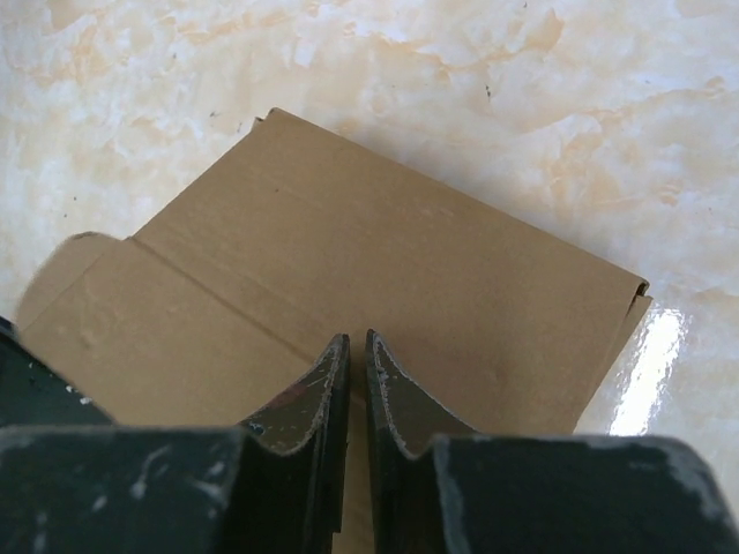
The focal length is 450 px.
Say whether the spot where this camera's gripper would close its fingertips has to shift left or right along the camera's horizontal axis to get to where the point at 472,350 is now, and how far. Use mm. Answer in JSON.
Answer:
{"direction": "right", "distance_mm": 40}

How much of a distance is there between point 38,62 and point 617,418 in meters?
0.462

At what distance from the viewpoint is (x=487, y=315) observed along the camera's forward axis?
16.2 cm

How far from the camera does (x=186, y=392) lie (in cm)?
15.9

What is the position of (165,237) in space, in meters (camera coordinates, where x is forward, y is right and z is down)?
(0.183, -0.083, -0.018)

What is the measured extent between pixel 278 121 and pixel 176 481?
0.625 feet

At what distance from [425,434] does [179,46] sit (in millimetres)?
322

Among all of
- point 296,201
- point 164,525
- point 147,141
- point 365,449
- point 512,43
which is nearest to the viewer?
point 164,525

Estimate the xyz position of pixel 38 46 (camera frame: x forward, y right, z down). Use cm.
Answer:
(34.9, -25.8, -18.2)

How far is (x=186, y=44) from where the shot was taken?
0.299 metres

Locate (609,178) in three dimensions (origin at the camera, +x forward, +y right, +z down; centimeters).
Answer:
(21.2, 11.3, -4.8)

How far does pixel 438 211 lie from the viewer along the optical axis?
7.05 inches

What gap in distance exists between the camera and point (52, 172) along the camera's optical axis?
342 millimetres

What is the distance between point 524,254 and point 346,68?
0.524 feet

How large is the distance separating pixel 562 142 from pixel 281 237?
14.4cm

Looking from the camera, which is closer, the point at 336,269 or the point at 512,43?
the point at 336,269

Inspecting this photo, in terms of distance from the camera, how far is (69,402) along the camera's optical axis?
329mm

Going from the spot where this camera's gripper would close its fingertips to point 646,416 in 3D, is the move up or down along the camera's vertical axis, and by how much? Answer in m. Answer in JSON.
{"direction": "down", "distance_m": 0.042}

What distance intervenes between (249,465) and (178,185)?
0.300m

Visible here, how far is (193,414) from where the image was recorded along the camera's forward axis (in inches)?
6.15

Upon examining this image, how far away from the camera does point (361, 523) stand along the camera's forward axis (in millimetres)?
127

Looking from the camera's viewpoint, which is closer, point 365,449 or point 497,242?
point 365,449

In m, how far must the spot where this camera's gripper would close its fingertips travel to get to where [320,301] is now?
0.026

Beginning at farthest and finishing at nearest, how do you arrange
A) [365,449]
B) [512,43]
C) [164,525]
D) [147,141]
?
1. [147,141]
2. [512,43]
3. [365,449]
4. [164,525]

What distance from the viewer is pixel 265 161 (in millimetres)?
192

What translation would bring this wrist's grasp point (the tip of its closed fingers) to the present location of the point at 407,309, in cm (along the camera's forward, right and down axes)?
(1.6, 1.7, -1.0)

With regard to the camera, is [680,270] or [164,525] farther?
[680,270]
